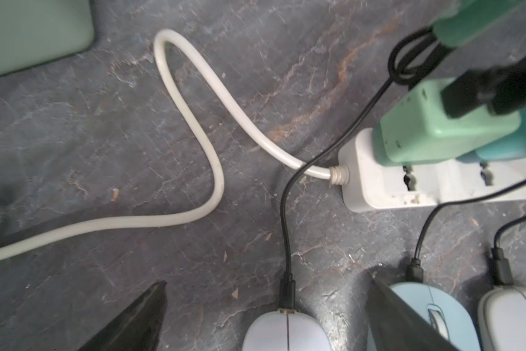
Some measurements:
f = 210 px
If the wireless mouse at pixel (x=511, y=344) stays put and the power strip is nudged so they touch, which way is the power strip nudged, left or right, as the camera sees it?
a. left
b. right
b.
If I slice the image with a vertical cut through the gripper, which piece, left or right, would contain the power strip?
a. left
b. right
b.
Someone behind the camera is looking at the wireless mouse at pixel (x=511, y=344). Which way should they turn their head to see the white mouse at pixel (x=286, y=344), right or left?
a. right
b. left
b.
Suppose the black plug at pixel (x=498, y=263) and the white mouse at pixel (x=286, y=344) trade spots. Would the black plug then be the one farther left in the image?
a. no
b. yes
b.
Which side of the black plug do I put my fingers on to slide it farther from the gripper, left or right, in the camera view?
a. right
b. left
b.
